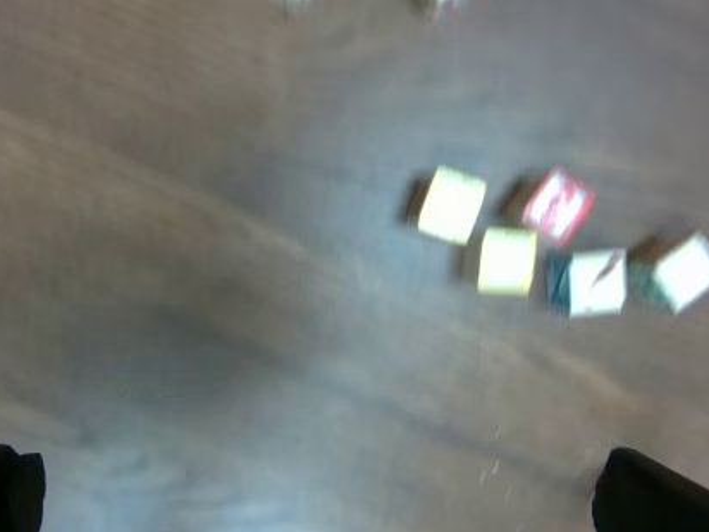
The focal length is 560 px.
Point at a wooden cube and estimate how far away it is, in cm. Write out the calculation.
Pixel: (455, 193)
Edge pixels: (426, 195), (477, 215)
Apparent size = sqrt((477 - 426)^2 + (215 - 195)^2) = 55 px
Physical size: about 3.0 cm
Distance = focal length * physical size / apparent size = 560 * 3.0 / 55 = 30.5 cm
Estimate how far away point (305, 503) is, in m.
0.35
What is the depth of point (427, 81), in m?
0.33
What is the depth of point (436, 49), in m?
0.33
